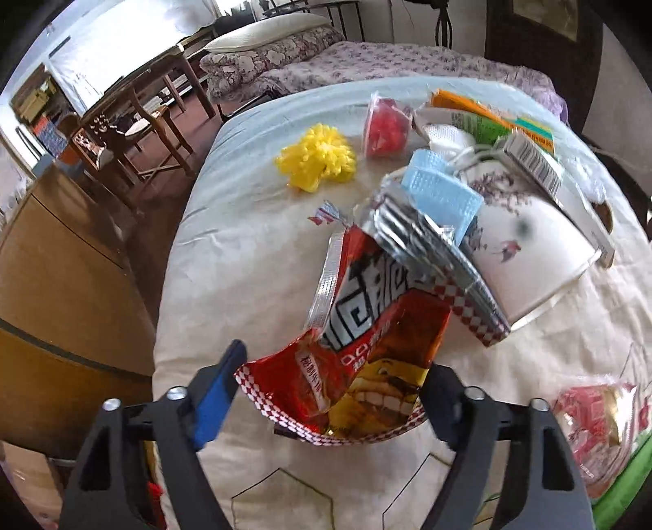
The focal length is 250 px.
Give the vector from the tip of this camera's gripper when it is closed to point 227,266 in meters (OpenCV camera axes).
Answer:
(-0.066, -0.042, 0.028)

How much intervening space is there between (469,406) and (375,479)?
0.063m

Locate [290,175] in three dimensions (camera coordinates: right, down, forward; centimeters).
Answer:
(-2.5, -6.9, 16.2)

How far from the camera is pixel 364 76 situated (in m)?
0.623

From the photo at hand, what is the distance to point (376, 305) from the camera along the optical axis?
0.063m

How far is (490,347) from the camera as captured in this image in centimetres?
10.4

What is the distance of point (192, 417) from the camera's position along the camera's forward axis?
0.062 m

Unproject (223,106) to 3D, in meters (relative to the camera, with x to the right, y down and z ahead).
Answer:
(-0.797, -1.313, 1.481)

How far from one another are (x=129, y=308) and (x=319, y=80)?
1060mm

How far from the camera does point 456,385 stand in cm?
7.4

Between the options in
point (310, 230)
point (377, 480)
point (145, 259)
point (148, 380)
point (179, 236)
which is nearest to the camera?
point (377, 480)

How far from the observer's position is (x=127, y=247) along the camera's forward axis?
41.23 inches

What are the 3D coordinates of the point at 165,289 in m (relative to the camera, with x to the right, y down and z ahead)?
(-0.128, 0.009, 0.169)

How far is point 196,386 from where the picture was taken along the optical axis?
0.073m

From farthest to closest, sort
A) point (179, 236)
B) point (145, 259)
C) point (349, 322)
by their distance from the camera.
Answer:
point (145, 259) → point (179, 236) → point (349, 322)

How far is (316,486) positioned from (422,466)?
5.2 centimetres

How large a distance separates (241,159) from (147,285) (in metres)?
0.976

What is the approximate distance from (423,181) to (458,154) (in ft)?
0.202

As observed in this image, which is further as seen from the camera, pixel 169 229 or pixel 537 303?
pixel 169 229

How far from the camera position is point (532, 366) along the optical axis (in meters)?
0.093

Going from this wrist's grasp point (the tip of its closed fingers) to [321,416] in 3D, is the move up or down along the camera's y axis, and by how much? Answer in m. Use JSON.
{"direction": "down", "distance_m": 0.023}

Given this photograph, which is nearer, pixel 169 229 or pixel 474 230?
pixel 474 230

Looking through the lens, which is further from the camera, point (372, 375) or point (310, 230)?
point (310, 230)

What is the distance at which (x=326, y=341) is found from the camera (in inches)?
2.60

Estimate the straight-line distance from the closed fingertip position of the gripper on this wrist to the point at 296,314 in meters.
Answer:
0.022

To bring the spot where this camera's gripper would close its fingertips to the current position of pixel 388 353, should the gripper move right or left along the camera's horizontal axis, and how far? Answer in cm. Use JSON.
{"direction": "right", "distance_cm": 2.3}
